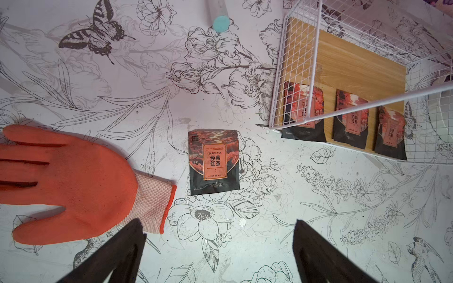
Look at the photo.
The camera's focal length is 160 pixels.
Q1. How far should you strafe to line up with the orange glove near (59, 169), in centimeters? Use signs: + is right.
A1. -18.8

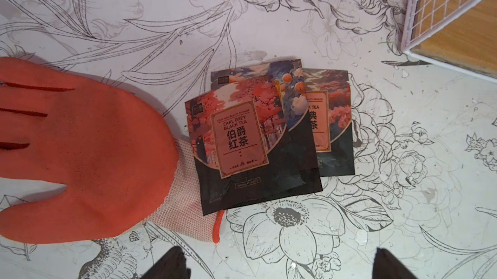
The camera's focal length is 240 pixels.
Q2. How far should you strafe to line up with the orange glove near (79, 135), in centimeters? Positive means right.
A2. -15.1

